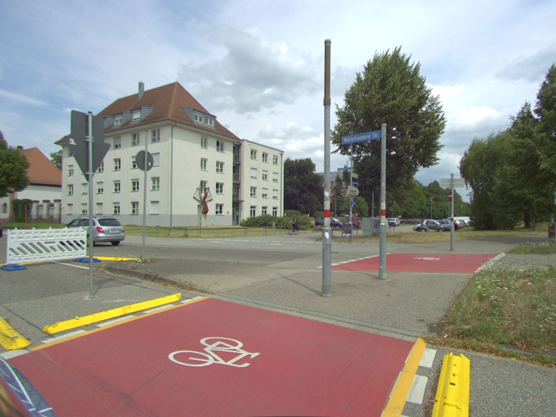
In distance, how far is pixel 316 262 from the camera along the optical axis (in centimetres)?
1118

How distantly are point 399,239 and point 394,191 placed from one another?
321 cm

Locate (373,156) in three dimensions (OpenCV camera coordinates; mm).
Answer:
(6199, -3250, 22237)

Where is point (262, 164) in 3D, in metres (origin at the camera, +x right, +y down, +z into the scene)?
(-2.29, -6.57, 53.76)

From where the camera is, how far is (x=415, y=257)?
13.2 m

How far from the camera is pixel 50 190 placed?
6678 cm

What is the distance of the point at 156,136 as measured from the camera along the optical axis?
40565 mm

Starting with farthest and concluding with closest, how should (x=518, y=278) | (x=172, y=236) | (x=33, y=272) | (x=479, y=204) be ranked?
(x=479, y=204)
(x=172, y=236)
(x=33, y=272)
(x=518, y=278)

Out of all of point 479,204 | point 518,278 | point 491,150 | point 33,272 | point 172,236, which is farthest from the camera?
point 479,204

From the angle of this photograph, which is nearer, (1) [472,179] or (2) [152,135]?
(1) [472,179]

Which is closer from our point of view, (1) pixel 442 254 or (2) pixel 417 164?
(1) pixel 442 254

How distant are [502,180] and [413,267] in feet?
90.9

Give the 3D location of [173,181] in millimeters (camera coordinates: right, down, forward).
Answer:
(-11740, -2959, 39585)

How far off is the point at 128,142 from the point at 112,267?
37.9 m

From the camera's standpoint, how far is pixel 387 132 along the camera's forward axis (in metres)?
20.7

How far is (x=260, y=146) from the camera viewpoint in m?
53.3

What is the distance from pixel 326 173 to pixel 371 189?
18.1 metres

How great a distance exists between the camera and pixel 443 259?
12222 mm

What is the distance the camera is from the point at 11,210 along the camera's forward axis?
203 feet

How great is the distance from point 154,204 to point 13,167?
45.7 ft

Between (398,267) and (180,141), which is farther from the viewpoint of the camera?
(180,141)

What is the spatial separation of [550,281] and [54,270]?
11.7 m

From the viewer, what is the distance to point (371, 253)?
15.1 metres
